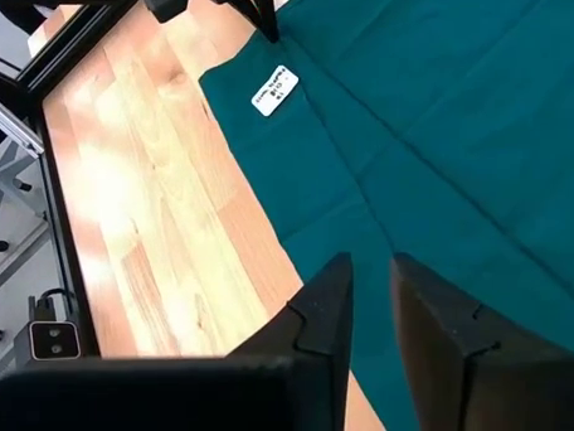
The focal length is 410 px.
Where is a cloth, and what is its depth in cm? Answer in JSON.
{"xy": [499, 139], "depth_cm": 30.3}
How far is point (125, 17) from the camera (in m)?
0.60
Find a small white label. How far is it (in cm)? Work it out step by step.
Position in the image: (272, 92)
Edge pixels: (259, 110), (290, 71)
Span in pixels = √((290 - 259)² + (110 - 71)²) = 50 px
Actual span ≈ 5.0 cm
Distance from the camera = focal length · actual span / span in pixels = 410 · 5.0 / 50 = 41.0 cm
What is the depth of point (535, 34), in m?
0.32
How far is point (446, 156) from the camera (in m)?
0.32
